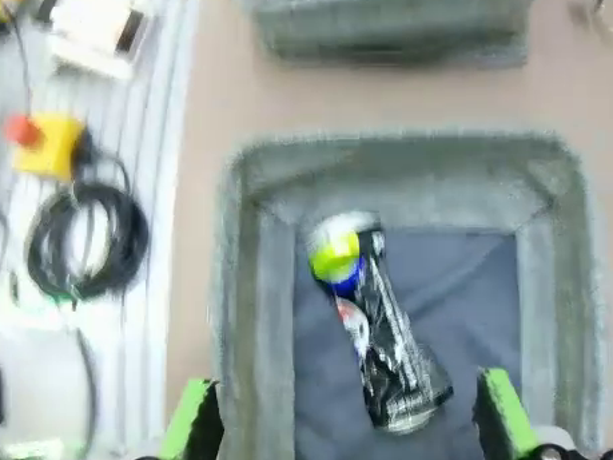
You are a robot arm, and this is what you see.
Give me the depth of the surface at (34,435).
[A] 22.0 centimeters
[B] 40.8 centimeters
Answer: B
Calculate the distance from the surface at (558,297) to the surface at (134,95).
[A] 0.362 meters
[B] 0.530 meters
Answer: B
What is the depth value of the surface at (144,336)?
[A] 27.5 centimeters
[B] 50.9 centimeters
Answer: B
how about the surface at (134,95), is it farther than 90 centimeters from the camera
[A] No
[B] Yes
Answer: A
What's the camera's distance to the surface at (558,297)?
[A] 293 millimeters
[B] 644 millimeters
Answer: A
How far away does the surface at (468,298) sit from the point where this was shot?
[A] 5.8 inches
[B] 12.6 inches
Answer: B
